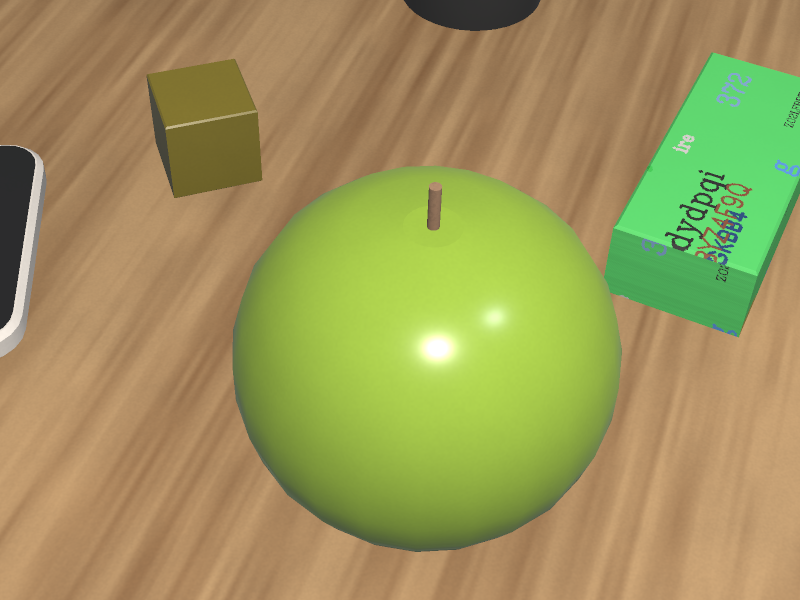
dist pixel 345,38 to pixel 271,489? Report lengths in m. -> Approximately 0.178 m.
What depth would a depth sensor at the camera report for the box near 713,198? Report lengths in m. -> Maybe 0.344 m.
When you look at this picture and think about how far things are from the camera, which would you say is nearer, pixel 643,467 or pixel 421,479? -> Pixel 421,479, it seems.
